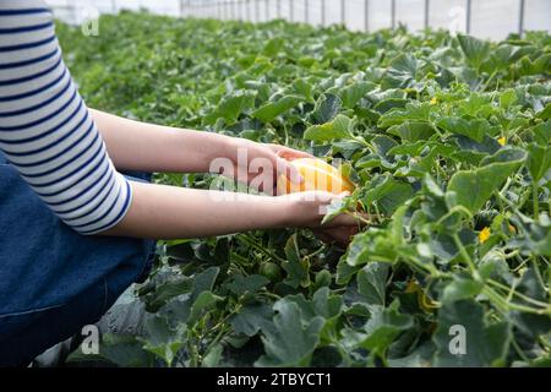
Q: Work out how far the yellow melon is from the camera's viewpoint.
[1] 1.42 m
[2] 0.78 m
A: [1] 1.42 m
